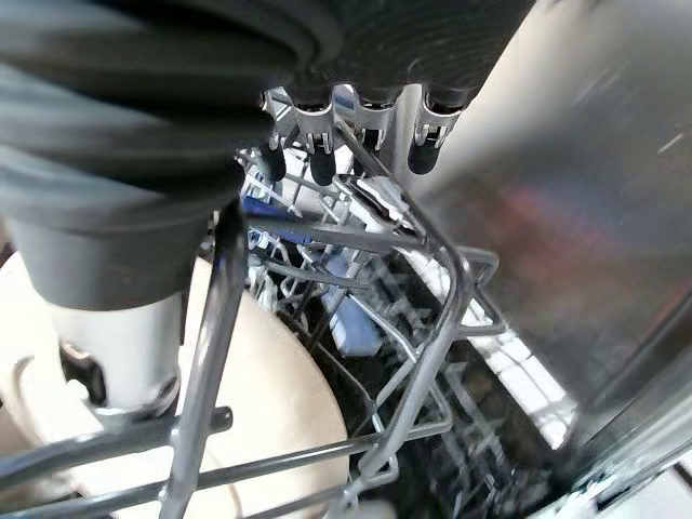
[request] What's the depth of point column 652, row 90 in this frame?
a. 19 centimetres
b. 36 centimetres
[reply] a.
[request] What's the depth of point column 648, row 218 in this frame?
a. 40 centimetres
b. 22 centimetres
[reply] b.
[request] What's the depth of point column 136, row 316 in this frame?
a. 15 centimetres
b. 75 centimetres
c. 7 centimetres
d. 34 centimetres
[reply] c.
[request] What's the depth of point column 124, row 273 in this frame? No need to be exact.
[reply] 6 centimetres
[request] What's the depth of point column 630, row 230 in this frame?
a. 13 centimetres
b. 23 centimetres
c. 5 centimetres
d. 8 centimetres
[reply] b.
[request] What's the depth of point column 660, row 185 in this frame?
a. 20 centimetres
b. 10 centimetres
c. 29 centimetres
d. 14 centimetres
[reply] a.
